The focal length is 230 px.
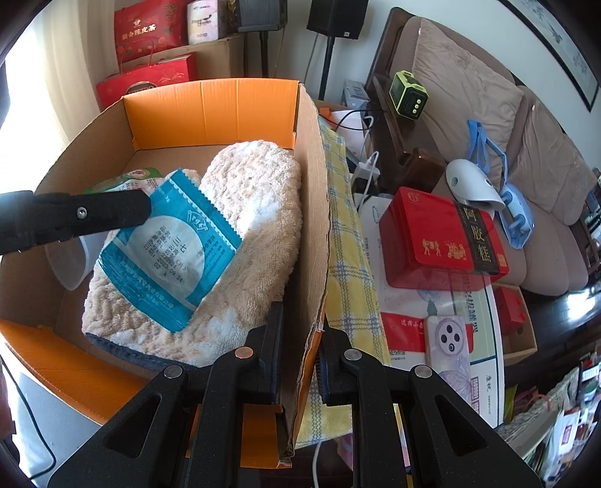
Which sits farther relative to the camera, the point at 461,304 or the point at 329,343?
the point at 461,304

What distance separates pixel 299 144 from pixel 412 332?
25.8 cm

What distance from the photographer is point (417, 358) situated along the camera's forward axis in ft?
0.773

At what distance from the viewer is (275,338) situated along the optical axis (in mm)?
89

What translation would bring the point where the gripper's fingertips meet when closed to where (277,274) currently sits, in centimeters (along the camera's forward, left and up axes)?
(-0.2, 1.1, 2.2)

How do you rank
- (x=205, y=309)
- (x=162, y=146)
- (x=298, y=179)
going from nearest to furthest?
(x=205, y=309) → (x=298, y=179) → (x=162, y=146)

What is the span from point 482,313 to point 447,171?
47.8 cm

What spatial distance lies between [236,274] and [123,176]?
0.553 feet

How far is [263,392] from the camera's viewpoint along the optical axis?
64mm

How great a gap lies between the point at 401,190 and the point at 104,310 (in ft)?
1.080

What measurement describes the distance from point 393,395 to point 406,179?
40.9 cm

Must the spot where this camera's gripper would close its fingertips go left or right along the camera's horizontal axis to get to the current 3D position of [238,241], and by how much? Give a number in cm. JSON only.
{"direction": "left", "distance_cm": 3.3}

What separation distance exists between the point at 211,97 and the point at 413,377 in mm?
297

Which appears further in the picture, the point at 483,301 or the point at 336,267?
the point at 483,301

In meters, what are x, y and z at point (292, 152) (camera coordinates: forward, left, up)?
(0.269, 0.002, 0.120)

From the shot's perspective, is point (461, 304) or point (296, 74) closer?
point (461, 304)

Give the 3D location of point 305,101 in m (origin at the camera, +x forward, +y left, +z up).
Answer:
(0.187, -0.011, 0.140)

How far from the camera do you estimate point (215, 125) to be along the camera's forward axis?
0.244 metres

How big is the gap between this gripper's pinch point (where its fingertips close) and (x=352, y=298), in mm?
74

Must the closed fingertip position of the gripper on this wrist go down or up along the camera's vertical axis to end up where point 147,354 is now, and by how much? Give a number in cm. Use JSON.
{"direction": "down", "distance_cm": 2.2}

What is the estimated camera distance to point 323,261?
96mm

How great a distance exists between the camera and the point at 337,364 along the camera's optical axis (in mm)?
75

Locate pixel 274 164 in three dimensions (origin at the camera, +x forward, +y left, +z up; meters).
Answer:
(0.170, 0.015, 0.065)

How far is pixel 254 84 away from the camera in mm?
202

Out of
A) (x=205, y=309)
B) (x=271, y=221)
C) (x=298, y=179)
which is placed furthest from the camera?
(x=298, y=179)

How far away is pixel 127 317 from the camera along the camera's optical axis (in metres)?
0.108

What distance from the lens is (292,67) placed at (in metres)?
0.744
